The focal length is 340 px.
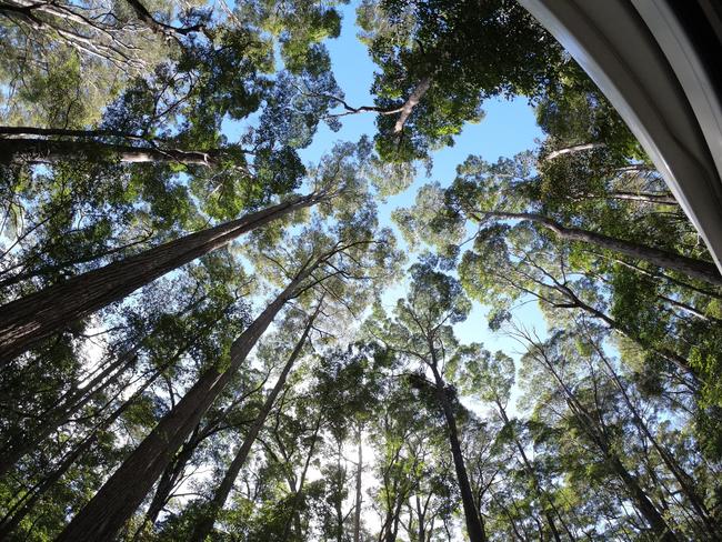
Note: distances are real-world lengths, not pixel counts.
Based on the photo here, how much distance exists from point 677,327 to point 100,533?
15574mm

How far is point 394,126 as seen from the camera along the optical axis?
10.1m

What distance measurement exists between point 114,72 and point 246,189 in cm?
790

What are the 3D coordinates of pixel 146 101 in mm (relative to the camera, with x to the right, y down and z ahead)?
(-5609, -4421, 8969)

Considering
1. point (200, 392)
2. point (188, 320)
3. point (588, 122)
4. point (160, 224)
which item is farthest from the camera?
point (160, 224)

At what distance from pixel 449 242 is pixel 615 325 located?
703cm

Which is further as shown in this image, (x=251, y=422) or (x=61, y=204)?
(x=251, y=422)

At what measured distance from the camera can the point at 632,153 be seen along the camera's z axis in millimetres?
8156

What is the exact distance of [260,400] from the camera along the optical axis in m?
12.9

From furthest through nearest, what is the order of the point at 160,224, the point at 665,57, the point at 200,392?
the point at 160,224 → the point at 200,392 → the point at 665,57

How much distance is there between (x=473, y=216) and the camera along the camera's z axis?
14312 millimetres

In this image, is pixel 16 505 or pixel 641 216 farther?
pixel 641 216

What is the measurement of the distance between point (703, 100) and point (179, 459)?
1143 cm

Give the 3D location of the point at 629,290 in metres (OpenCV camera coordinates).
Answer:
(7.49, 0.54, 9.60)

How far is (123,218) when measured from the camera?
26.4 feet

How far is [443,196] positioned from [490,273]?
399cm

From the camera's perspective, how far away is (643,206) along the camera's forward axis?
12125 millimetres

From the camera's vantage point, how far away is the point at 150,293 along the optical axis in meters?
8.29

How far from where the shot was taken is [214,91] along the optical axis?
9219 mm

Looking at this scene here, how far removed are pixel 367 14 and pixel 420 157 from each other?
5858 millimetres

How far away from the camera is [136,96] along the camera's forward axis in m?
8.84

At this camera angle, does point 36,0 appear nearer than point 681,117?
No

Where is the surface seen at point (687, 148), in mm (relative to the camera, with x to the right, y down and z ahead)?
(1014, -382, 1069)
